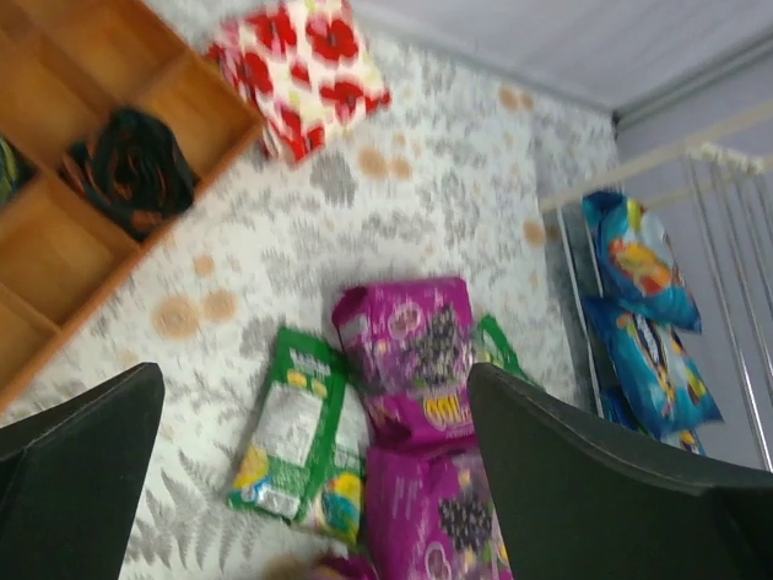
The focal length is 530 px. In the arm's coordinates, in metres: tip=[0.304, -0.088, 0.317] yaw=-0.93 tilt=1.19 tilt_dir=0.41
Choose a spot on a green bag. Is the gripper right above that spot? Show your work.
Green bag: at (295, 429)
Where the gripper would land: (120, 410)
Offset right in the picture ≈ 0.136 m
Offset up in the picture ≈ -0.012 m
Picture right, in the arm's axes = (cos(yaw), sin(yaw)) = (cos(-0.93), sin(-0.93)) = (0.598, -0.802)
Picture up, in the arm's axes = (-sin(yaw), cos(yaw)) = (0.802, 0.598)
Move = offset right × picture right + offset up × picture up = 0.136 × (0.598, -0.802) + (-0.012) × (0.802, 0.598) = (0.072, -0.116) m
Target = tip + move = (0.304, -0.088) + (0.072, -0.116) = (0.376, -0.204) m
Distance to move = √(0.072² + (-0.116)²) = 0.137 m
Lined up (within 0.02 m)? 0.137 ≥ 0.02, so no
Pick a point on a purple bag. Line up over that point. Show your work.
Purple bag: at (412, 350)
Where the gripper would land: (120, 410)
Offset right in the picture ≈ 0.245 m
Offset up in the picture ≈ 0.062 m
Picture right, in the arm's axes = (cos(yaw), sin(yaw)) = (cos(-0.93), sin(-0.93)) = (0.598, -0.802)
Picture up, in the arm's axes = (-sin(yaw), cos(yaw)) = (0.802, 0.598)
Move = offset right × picture right + offset up × picture up = 0.245 × (0.598, -0.802) + 0.062 × (0.802, 0.598) = (0.196, -0.159) m
Target = tip + move = (0.304, -0.088) + (0.196, -0.159) = (0.500, -0.247) m
Distance to move = √(0.196² + (-0.159)²) = 0.252 m
Lined up before the move (within 0.02 m)? 0.252 ≥ 0.02, so no
